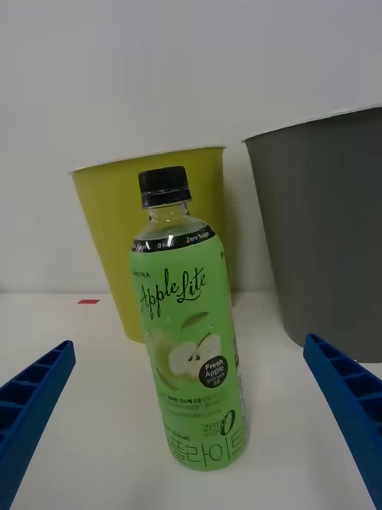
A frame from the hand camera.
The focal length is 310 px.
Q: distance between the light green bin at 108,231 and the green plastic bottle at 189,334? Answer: 20.8 centimetres.
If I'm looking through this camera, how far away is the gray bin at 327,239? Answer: 27.4 centimetres.
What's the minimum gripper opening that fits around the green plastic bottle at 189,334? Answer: 5.9 centimetres.
